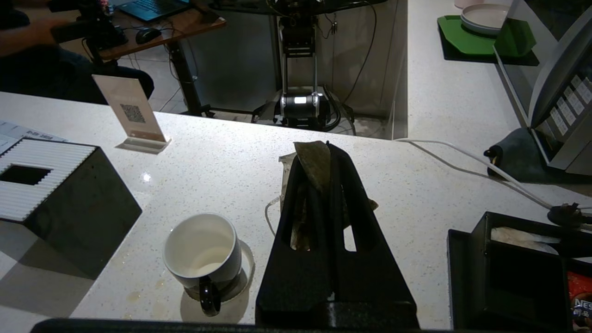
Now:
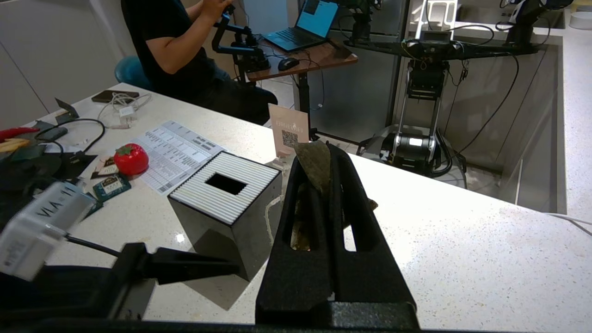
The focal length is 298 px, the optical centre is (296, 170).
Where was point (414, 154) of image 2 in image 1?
[302, 112]
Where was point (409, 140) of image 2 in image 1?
[294, 99]
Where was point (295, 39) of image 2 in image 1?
[156, 7]
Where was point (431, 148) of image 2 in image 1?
[315, 103]
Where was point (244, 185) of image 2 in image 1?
[48, 171]
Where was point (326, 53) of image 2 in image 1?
[191, 20]
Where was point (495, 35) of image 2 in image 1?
out of view
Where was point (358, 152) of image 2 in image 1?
[252, 121]
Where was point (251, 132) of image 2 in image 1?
[99, 115]
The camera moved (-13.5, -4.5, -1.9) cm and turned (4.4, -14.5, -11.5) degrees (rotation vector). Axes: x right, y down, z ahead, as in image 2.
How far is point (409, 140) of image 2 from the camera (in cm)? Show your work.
In image 1: (294, 99)
Lens distortion: small
With the camera's turn undone = (294, 99) rotated by (-4.4, 14.5, 11.5) degrees = (382, 129)
Shift in x = 382 - 409 = -27 px
Pixels from centre = 382 - 296 = 86 px
Depth = (focal length * move right - pixels from centre * move ahead) / shift = (298 * (-13.5) - 86 * (-1.9)) / (-27) = (-4023 - (-163.4)) / (-27) = -3859.6 / (-27) = 142.9 cm
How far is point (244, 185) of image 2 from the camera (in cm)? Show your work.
In image 1: (48, 171)
Lens distortion: small
With the camera's turn undone = (48, 171) rotated by (-4.4, 14.5, 11.5) degrees = (157, 157)
Shift in x = 157 - 244 = -87 px
Pixels from centre = 157 - 296 = -139 px
Depth = (focal length * move right - pixels from centre * move ahead) / shift = (298 * (-13.5) - (-139) * (-1.9)) / (-87) = (-4023 - 264.1) / (-87) = -4287.1 / (-87) = 49.3 cm
